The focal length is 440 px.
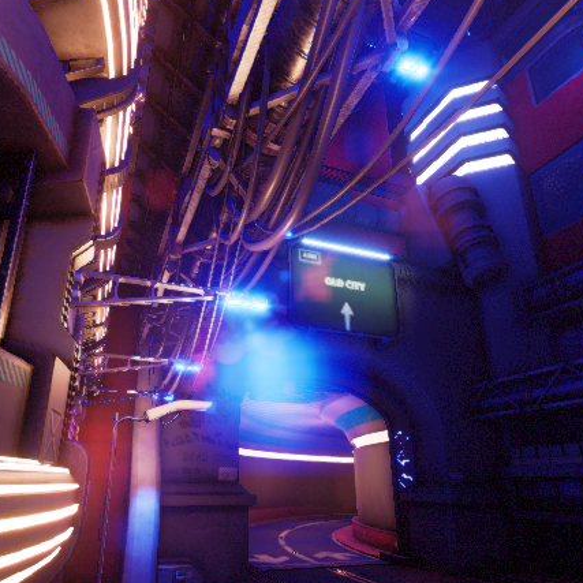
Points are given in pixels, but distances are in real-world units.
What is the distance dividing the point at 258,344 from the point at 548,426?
17.1m

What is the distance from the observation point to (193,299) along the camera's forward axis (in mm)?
7314

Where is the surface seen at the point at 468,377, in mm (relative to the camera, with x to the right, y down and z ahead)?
(11676, 5878, 29913)

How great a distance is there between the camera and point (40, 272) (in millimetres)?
3664

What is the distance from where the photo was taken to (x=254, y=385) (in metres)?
26.1

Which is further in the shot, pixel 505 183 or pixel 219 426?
pixel 505 183

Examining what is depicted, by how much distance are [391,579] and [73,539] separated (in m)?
24.1

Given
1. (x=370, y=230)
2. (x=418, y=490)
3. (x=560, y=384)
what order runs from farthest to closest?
(x=370, y=230) → (x=418, y=490) → (x=560, y=384)

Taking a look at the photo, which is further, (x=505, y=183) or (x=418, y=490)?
(x=505, y=183)

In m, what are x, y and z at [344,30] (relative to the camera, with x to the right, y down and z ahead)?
(0.63, -3.27, 5.97)

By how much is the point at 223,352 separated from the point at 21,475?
70.7 feet

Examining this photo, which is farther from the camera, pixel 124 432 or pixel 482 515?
pixel 482 515

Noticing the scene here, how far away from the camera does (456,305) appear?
3199cm

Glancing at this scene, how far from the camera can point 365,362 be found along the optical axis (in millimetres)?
28059

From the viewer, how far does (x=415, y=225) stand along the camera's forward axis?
3438 cm

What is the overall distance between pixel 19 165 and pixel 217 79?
6.73 metres

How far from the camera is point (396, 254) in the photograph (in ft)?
113

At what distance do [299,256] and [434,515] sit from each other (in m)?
17.6

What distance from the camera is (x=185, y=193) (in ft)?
38.1

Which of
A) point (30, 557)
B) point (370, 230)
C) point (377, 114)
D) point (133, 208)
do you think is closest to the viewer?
point (30, 557)

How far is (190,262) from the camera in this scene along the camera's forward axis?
44.5 ft

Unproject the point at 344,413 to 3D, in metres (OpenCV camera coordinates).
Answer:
(4.45, 10.60, 37.39)

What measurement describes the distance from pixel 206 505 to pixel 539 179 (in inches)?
1265
